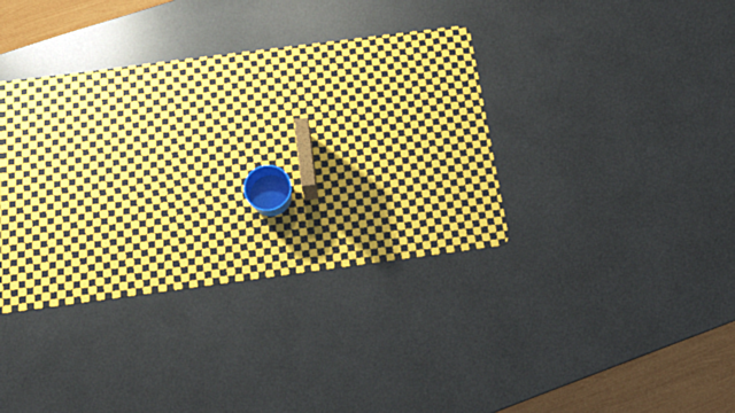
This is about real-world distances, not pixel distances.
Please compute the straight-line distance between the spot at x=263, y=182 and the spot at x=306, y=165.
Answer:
Around 3.1 inches
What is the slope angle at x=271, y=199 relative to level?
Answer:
Around 0°
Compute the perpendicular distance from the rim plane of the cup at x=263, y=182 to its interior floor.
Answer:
Around 1.2 inches
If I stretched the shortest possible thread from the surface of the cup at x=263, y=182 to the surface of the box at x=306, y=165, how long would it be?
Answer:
Around 0.5 inches
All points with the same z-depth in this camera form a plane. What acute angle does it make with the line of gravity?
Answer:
Around 76°
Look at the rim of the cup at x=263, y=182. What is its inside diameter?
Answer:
Around 2.1 inches
